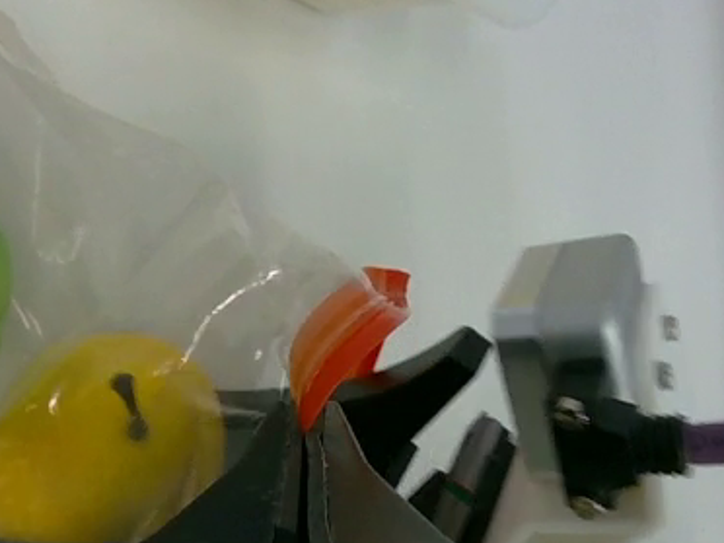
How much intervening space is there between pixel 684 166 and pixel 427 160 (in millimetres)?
287

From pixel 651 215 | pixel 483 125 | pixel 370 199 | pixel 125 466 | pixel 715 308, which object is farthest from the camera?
pixel 715 308

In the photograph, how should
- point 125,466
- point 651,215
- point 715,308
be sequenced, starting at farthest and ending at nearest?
point 715,308, point 651,215, point 125,466

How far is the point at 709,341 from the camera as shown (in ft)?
2.019

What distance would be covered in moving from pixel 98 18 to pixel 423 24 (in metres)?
0.189

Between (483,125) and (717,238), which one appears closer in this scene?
(483,125)

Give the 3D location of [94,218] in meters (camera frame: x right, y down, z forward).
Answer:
(-0.102, -0.020, 0.284)

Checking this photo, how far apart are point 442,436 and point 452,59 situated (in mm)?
208

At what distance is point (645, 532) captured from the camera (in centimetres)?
14.4

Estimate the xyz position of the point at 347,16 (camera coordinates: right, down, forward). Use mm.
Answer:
(-8, -126, 387)

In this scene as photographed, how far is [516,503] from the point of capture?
0.540ft

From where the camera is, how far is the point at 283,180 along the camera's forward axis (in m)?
0.351

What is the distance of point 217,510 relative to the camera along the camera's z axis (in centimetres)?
8.8

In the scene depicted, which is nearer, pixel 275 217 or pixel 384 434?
pixel 384 434

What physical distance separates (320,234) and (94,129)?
11.6cm

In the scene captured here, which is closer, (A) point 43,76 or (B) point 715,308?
(A) point 43,76

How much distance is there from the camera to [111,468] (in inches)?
8.07

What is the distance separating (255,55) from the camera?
1.139ft

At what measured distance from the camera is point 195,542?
0.078m

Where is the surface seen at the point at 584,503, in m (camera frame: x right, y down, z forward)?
(0.042, 0.044, 0.145)

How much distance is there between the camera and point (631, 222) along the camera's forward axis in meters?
0.549

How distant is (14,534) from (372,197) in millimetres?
243

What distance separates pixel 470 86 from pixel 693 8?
30.2cm
